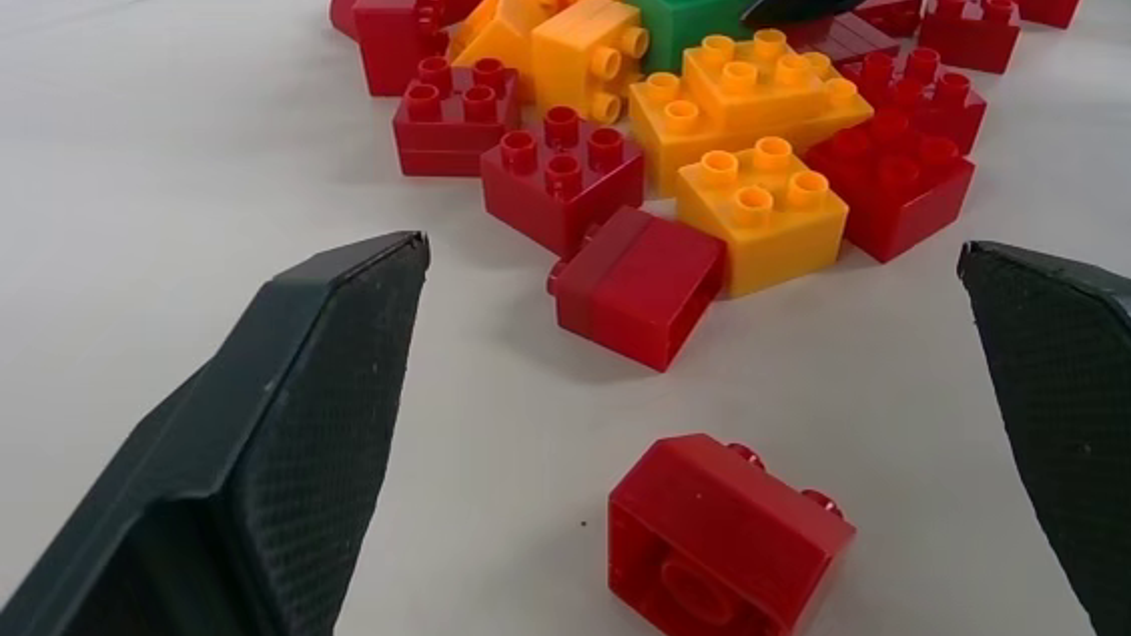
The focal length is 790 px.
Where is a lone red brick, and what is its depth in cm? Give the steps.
Position in the image: (722, 552)
Edge pixels: (612, 490), (805, 608)
Apparent size = sqrt((805 - 612)^2 + (608 - 490)^2) = 226 px
Real size ≈ 3.2 cm
Distance from the camera = focal length * real size / apparent size = 790 * 3.2 / 226 = 11.2 cm
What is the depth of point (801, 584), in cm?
10.9
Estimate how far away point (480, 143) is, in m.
0.215
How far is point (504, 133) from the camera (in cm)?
21.5
